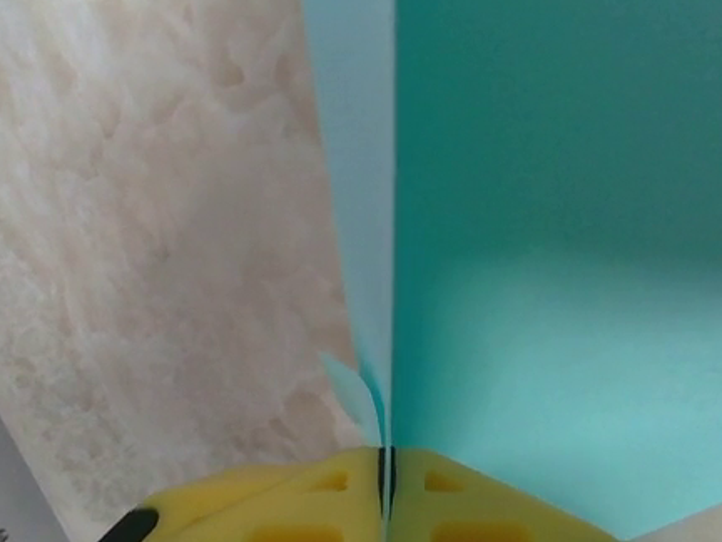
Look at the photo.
Input: Tell me how much more distant pixel (2, 92) is than pixel (533, 270). [cm] Number only.
Output: 15.7
Input: Tell me how much more distant pixel (274, 450) is than pixel (405, 534). [cm] Number only.
Output: 16.1
Input: Tell me how much more distant pixel (172, 388) is than pixel (313, 104). [cm] Number only.
Output: 13.2
Input: Give me the depth of pixel (604, 499). [cm] Number only.
Output: 12.7
Input: Measure how far pixel (2, 92) and pixel (533, 270) are from each other. [cm] Number only.
Output: 24.9
Input: Any idea how far pixel (274, 450) is from pixel (405, 534)? [cm] Number only.
Output: 16.8
